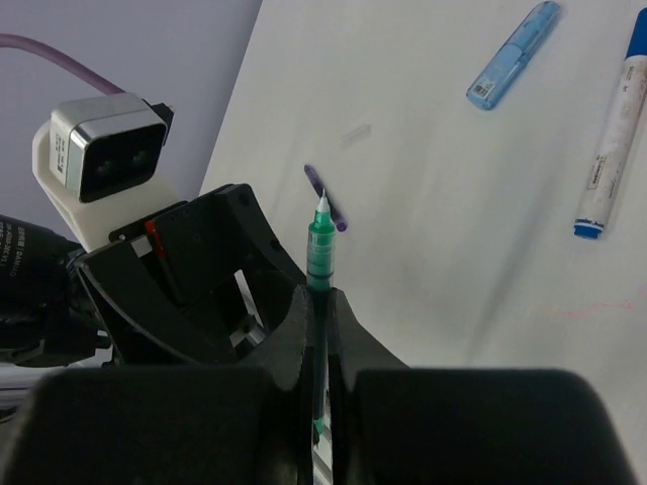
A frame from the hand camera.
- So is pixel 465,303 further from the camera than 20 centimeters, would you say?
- Yes
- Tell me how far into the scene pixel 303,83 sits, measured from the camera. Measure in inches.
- Roughly 20.9 inches.
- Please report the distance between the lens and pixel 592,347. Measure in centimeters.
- About 23.4 centimeters.
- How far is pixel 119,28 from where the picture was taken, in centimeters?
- Close to 60.7 centimeters.
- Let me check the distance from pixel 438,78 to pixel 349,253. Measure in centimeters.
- Close to 18.4 centimeters.
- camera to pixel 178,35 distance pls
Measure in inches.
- I'd estimate 25.9 inches.
